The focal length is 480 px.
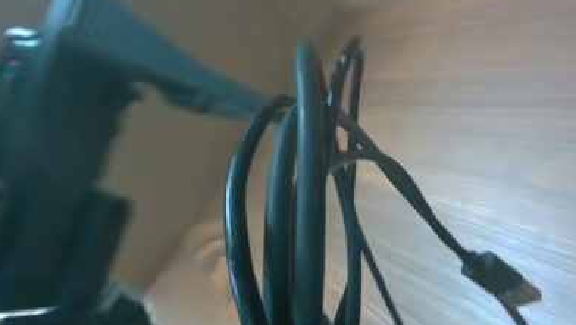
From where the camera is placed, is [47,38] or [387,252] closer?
[47,38]

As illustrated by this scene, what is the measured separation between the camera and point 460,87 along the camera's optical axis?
645 mm

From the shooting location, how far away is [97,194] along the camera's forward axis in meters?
0.197

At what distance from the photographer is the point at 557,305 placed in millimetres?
396

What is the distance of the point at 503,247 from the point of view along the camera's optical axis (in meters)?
0.464

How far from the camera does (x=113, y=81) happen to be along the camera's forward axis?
186mm

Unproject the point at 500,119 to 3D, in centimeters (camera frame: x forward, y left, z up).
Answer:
(56.0, -25.2, 5.1)

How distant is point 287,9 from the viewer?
106.8 cm

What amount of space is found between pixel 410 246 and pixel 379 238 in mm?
52

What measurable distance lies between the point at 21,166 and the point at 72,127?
23mm

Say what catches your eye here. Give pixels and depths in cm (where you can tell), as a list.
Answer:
- cables (300,188)
- dark connector plug (503,280): 42.7 cm

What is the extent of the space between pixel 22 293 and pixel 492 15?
69.0 centimetres

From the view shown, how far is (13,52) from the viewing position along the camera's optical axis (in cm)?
16.3

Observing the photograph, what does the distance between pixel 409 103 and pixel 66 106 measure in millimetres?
606

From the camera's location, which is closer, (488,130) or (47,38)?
(47,38)

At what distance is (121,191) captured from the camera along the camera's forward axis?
97.5cm

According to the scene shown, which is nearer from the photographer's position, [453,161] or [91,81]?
[91,81]

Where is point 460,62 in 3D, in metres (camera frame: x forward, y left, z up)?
(0.676, -0.247, 0.143)
